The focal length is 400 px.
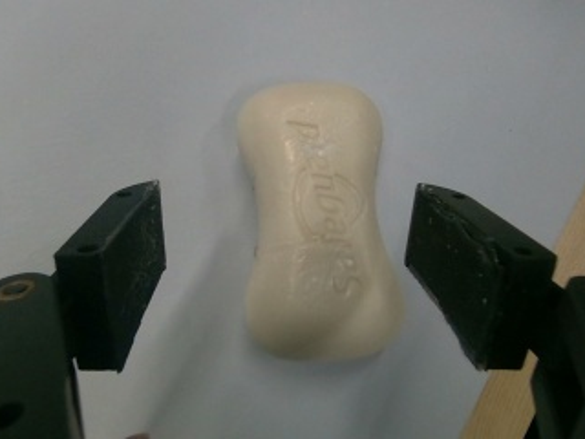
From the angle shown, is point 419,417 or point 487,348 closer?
point 487,348

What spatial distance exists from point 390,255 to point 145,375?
3.93 inches

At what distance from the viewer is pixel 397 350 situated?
149 mm

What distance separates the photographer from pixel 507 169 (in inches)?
6.68

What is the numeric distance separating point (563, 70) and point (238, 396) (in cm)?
19.3

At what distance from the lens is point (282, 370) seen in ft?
0.463

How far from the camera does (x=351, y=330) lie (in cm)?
12.2

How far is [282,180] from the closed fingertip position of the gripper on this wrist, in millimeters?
23

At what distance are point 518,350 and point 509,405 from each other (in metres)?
0.089

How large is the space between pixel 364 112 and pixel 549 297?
0.276 feet

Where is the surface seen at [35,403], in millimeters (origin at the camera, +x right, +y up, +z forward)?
(-33, -23, 48)

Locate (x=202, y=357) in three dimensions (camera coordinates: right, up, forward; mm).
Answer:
(-32, -49, 138)

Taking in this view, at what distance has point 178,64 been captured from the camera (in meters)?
0.160

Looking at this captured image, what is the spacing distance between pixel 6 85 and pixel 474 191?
19.3 cm

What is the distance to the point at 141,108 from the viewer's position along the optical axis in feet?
0.509

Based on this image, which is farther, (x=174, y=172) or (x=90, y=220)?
(x=174, y=172)

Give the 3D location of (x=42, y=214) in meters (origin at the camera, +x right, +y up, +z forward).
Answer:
(-0.094, 0.002, 0.142)

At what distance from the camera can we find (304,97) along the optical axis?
136mm

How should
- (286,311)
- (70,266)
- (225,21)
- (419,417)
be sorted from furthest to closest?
(225,21) > (419,417) > (286,311) > (70,266)

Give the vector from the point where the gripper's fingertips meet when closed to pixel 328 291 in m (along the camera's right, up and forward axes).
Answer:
(0.014, -0.026, 0.014)

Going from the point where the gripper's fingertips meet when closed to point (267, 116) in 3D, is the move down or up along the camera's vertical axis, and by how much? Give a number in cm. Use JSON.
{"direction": "up", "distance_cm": 3.1}

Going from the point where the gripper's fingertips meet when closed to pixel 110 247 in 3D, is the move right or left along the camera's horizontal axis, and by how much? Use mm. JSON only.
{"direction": "left", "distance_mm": 31}

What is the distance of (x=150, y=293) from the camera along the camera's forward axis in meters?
0.095

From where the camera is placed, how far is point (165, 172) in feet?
0.496

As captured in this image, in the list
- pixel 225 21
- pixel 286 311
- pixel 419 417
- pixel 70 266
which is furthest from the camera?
pixel 225 21

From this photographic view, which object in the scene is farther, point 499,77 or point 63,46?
point 499,77
